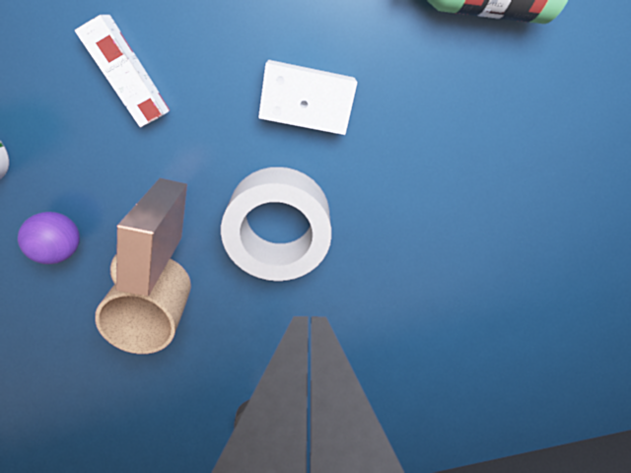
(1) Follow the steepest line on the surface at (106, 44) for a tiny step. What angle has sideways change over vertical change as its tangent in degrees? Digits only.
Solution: 90
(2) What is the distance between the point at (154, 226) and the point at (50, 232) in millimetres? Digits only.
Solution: 148
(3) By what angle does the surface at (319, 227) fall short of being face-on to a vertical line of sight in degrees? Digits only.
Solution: 0
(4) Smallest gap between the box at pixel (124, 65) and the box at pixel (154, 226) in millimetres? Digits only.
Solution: 60
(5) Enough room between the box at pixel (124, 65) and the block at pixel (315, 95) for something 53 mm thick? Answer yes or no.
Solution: yes
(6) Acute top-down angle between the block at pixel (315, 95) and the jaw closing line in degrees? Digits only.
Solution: 10
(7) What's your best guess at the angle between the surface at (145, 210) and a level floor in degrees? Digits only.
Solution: 90
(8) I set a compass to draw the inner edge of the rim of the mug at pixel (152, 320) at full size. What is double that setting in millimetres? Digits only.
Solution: 76
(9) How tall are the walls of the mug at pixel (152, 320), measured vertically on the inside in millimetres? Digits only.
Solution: 77
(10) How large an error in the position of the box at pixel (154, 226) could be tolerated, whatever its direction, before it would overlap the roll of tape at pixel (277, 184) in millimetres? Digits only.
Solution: 48
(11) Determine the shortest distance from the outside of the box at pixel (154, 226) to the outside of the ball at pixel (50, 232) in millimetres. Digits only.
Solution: 76
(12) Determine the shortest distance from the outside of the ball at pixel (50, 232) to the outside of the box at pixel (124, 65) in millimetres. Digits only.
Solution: 139
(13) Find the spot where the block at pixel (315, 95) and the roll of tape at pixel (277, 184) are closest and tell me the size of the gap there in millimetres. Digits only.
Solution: 54
